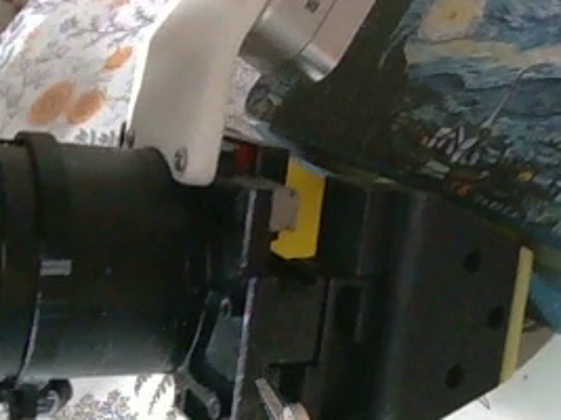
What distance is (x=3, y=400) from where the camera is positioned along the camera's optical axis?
181mm

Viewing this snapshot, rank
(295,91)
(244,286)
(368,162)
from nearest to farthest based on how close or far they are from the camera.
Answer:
1. (244,286)
2. (368,162)
3. (295,91)

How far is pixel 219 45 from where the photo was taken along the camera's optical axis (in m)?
0.181

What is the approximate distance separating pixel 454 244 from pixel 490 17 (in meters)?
0.099

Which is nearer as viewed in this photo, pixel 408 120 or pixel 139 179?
pixel 139 179

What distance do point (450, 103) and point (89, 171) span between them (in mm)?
112

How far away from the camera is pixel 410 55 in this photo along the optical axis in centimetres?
26.1

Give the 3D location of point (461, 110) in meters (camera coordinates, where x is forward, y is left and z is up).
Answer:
(0.236, -0.052, 0.029)

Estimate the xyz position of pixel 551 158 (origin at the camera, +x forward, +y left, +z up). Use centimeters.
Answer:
(21.0, -7.0, 1.3)

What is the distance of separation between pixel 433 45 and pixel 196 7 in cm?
9.4

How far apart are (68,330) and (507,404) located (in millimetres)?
149

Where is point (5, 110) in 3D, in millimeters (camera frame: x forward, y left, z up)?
(571, 190, 69)

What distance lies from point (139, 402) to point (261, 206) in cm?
20.1

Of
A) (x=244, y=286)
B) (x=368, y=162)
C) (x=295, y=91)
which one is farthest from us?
(x=295, y=91)

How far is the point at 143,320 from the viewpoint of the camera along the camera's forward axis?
180mm

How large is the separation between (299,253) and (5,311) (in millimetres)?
65

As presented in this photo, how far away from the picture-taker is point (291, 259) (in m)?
0.185

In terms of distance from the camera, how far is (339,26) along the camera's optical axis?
196 millimetres

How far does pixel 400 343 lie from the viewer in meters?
0.181

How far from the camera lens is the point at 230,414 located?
181mm

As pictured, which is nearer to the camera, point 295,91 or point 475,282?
point 475,282

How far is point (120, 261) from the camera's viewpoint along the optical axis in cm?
17.5
